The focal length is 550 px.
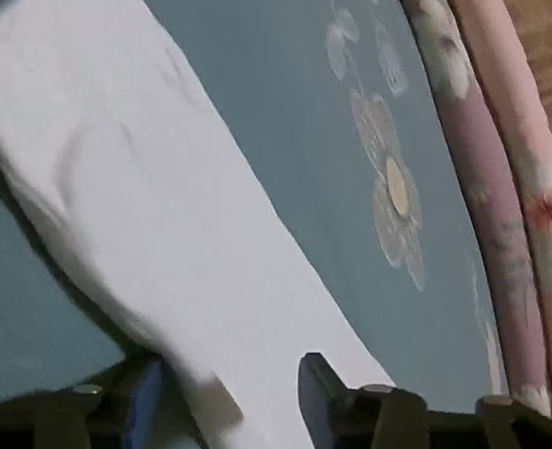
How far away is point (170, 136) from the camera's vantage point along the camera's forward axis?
173 mm

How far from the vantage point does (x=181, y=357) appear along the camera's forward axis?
0.486ft

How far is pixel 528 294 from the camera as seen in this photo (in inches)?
38.52

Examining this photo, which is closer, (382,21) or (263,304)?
(263,304)

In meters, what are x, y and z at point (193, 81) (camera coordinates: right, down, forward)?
(-0.030, -0.053, 0.197)

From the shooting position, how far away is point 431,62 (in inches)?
35.99

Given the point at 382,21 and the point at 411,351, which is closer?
the point at 411,351

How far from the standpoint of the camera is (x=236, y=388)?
0.555 feet

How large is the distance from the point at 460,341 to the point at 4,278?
0.526m

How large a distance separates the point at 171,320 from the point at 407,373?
0.814 feet

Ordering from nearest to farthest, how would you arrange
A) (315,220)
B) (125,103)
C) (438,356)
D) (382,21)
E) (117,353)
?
(117,353) < (125,103) < (315,220) < (438,356) < (382,21)

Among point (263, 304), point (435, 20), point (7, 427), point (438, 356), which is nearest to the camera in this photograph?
point (7, 427)

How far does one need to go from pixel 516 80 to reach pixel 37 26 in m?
0.969

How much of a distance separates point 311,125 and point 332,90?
6.9cm

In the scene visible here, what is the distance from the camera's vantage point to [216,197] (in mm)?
189

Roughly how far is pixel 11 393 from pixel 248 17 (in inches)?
8.57

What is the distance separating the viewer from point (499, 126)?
0.955 meters

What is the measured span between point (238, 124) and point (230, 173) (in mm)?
28

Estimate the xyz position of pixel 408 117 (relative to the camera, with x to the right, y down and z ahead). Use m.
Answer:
(0.148, -0.118, 0.596)

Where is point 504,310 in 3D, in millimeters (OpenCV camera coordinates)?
(438, 160, 982)

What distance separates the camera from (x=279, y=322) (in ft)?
0.675

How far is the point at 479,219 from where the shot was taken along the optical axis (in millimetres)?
961
